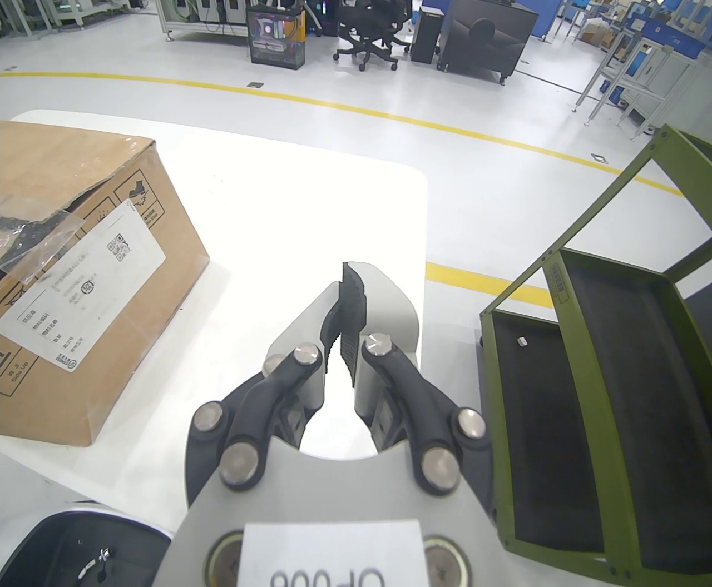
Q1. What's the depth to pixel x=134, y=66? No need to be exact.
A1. It's 212 cm away.

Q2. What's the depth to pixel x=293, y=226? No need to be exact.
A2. It's 39 cm away.

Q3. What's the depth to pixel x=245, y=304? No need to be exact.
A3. It's 32 cm away.

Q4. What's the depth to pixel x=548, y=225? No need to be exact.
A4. It's 137 cm away.

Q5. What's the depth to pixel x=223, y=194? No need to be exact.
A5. It's 42 cm away.

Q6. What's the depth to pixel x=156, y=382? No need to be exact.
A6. It's 26 cm away.

